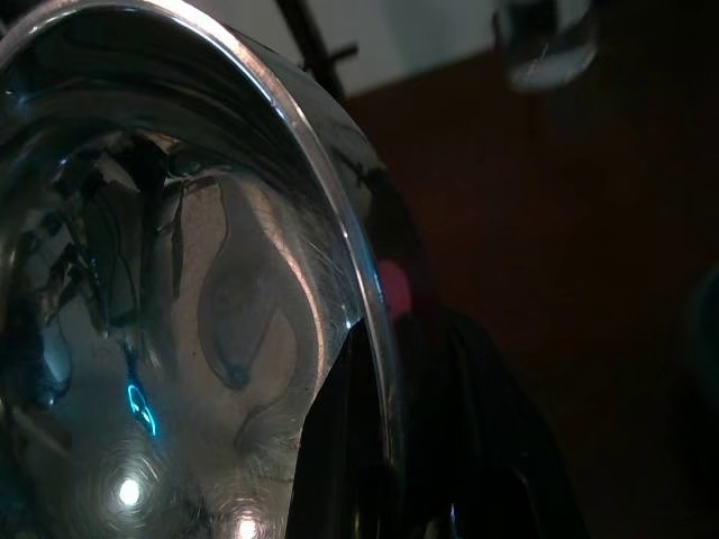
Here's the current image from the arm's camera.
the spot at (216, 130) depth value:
11.6 cm
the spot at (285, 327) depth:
12.6 cm
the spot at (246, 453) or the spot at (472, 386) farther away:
the spot at (246, 453)
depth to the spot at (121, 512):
14.8 cm
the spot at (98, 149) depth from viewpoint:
14.1 cm
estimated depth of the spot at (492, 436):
6.5 cm
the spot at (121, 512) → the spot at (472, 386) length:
13.7 cm
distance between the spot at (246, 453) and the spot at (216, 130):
9.2 cm
